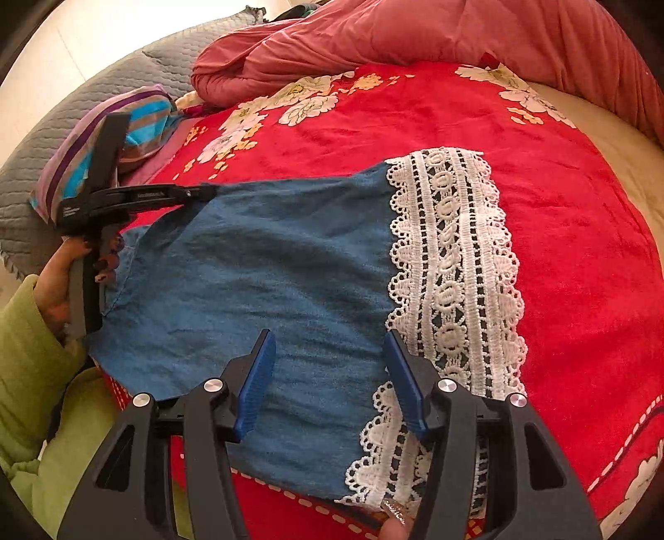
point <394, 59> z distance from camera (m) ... 0.375
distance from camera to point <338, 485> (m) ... 0.075
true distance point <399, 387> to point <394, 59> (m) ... 0.574
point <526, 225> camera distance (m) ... 0.111
